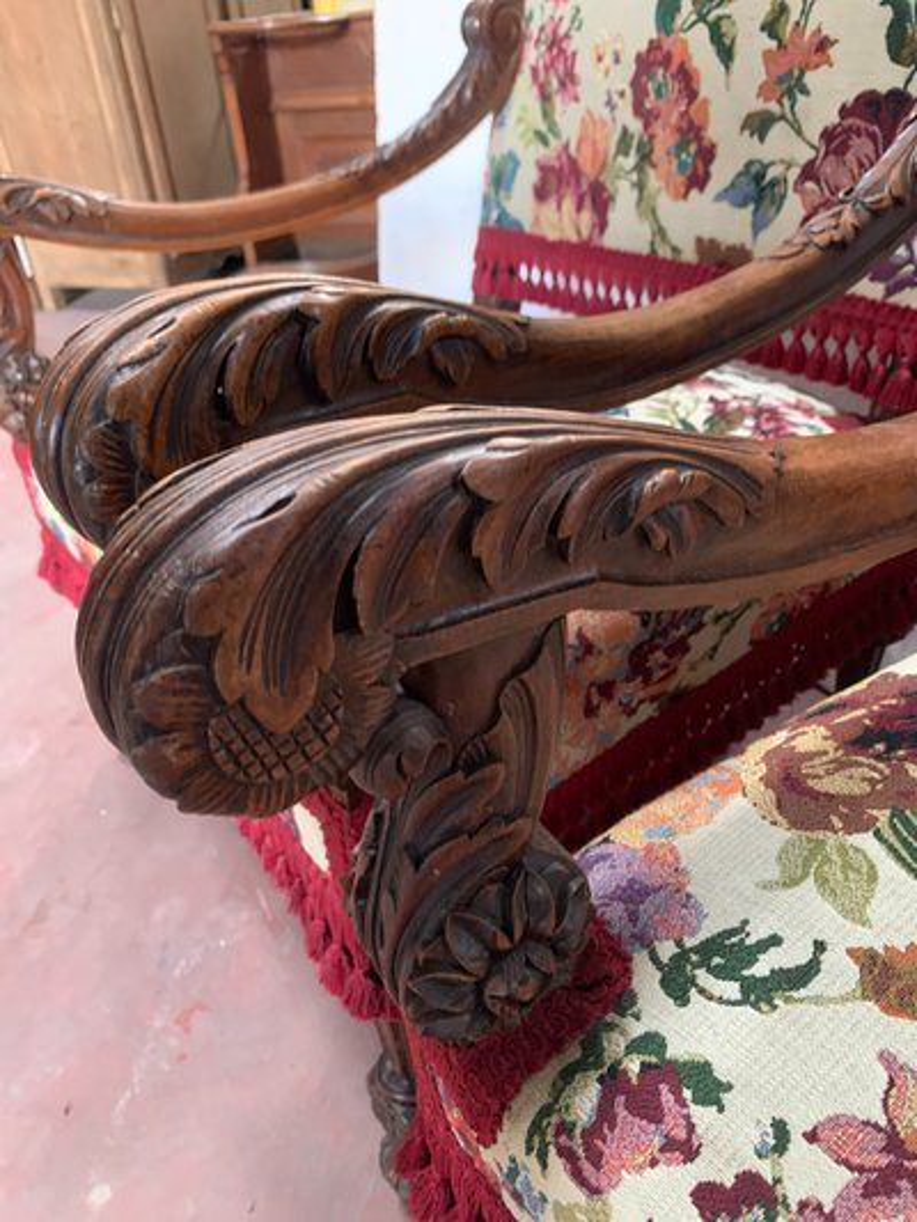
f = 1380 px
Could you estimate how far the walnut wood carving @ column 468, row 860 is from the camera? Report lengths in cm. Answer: About 49.7 cm.
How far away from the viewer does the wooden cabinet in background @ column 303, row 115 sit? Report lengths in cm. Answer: About 232.8 cm.
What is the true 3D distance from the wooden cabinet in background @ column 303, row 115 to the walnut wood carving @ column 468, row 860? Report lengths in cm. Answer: About 206.9 cm.
